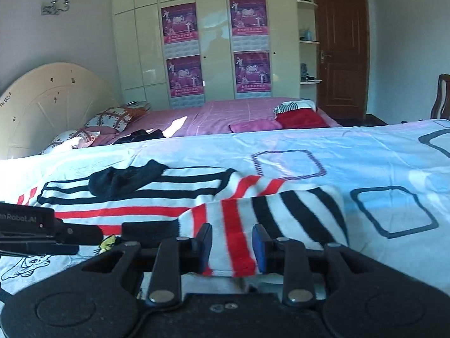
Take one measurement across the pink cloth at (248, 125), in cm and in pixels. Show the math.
True size ≈ 27.1 cm
Endpoints: (229, 127), (279, 123)
Apparent size = sqrt((279 - 229)^2 + (127 - 123)^2) = 50 px
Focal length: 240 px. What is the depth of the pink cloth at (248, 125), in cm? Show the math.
Depth = focal length * true size / apparent size = 240 * 27.1 / 50 = 130.1 cm
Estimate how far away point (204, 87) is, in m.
2.515
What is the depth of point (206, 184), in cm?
34.4
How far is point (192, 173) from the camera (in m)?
0.376
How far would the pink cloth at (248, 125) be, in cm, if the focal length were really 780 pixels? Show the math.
Depth = focal length * true size / apparent size = 780 * 27.1 / 50 = 422.8 cm
